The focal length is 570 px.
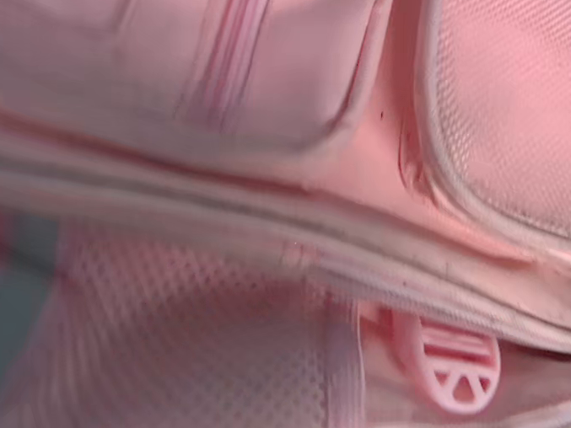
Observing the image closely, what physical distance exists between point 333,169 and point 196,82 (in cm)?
4.0

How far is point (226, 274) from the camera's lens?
15.5cm

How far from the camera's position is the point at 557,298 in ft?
0.573

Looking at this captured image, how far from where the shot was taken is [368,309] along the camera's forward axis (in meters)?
0.167

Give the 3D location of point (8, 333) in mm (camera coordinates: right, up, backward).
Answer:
(-58, -24, -143)

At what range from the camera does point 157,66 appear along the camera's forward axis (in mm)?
144

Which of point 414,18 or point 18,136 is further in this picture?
point 414,18

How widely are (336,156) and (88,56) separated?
6.1cm

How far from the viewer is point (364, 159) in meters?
0.159

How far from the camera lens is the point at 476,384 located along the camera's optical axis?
16.3 centimetres

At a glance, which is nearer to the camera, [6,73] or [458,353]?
[6,73]

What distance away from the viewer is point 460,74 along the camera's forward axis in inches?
6.37

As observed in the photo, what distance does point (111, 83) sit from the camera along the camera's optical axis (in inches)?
5.51

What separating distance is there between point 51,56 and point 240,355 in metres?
0.076

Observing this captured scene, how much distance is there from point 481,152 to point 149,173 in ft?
0.298

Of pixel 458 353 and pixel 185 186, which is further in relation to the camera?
pixel 458 353

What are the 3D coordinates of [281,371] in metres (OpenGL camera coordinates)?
(0.001, -0.036, -0.145)

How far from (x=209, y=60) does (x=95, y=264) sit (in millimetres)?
53

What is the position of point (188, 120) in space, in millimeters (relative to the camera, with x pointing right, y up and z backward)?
(-21, 21, -143)

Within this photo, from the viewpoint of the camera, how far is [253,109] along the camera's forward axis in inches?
5.84

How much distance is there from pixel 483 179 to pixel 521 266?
3.2cm
